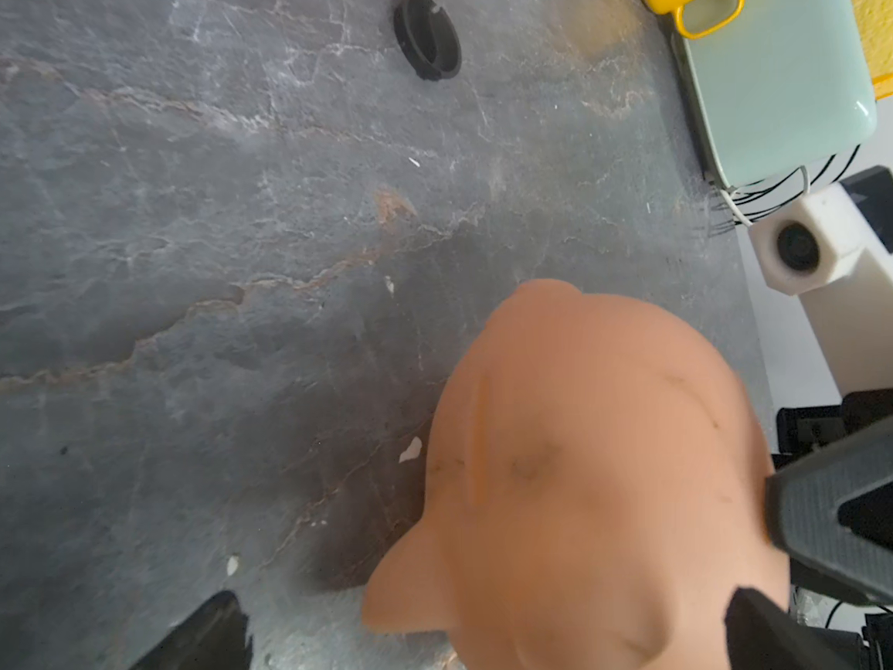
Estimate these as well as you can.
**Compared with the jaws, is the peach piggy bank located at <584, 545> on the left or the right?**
right

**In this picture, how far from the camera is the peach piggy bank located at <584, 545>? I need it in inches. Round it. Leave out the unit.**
4

